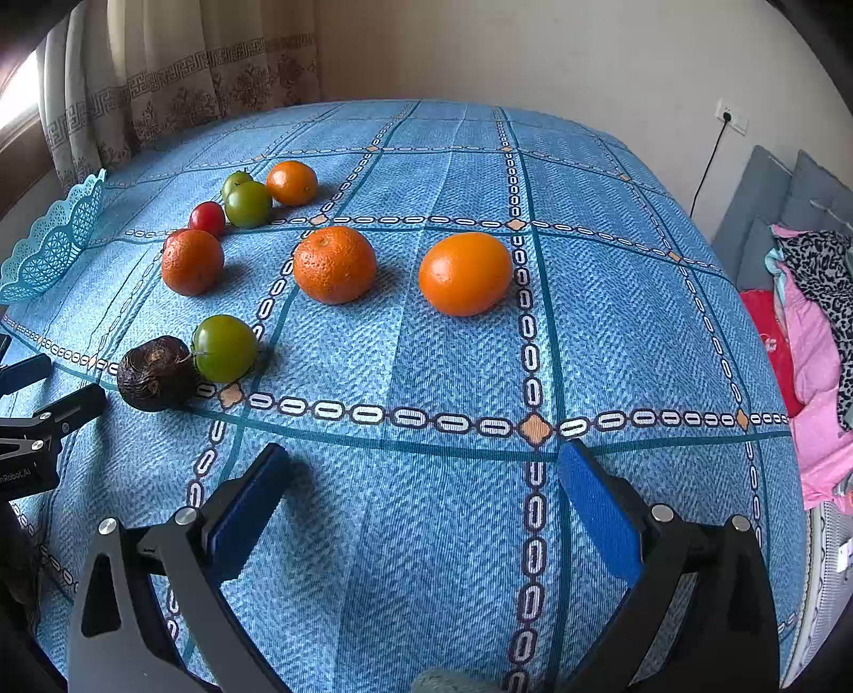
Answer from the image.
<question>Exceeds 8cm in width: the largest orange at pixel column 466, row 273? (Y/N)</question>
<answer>N</answer>
